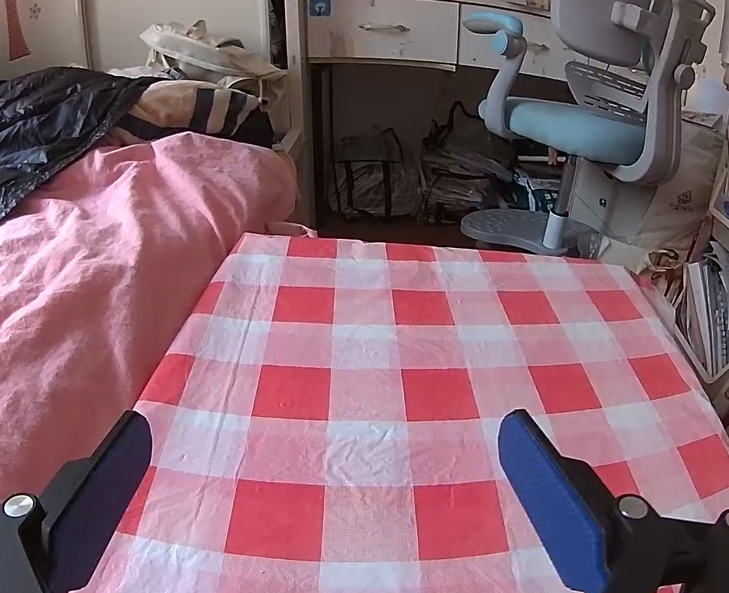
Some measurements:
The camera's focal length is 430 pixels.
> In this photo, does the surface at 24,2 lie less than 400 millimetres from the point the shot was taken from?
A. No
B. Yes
A. No
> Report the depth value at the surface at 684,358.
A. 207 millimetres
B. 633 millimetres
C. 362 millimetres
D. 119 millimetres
C. 362 millimetres
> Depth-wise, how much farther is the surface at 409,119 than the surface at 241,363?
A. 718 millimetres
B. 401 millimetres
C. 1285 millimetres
C. 1285 millimetres
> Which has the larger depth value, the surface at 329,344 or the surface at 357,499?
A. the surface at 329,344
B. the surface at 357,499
A. the surface at 329,344
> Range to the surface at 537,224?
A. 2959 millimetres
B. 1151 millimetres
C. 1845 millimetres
B. 1151 millimetres
